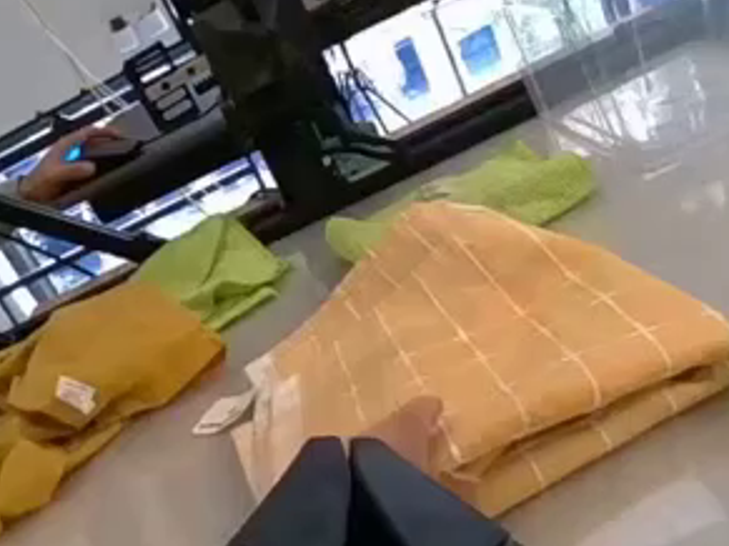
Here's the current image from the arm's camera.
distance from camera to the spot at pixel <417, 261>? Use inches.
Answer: Close to 18.1 inches.
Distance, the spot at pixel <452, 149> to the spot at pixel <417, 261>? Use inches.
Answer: Looks like 13.5 inches.
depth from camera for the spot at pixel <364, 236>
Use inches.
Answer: 24.3 inches or so.
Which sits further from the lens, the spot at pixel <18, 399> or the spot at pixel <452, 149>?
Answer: The more distant is the spot at pixel <452, 149>.
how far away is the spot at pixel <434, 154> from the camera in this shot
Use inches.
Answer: 30.7 inches from the camera.
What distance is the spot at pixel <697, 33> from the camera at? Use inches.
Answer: 21.1 inches or so.
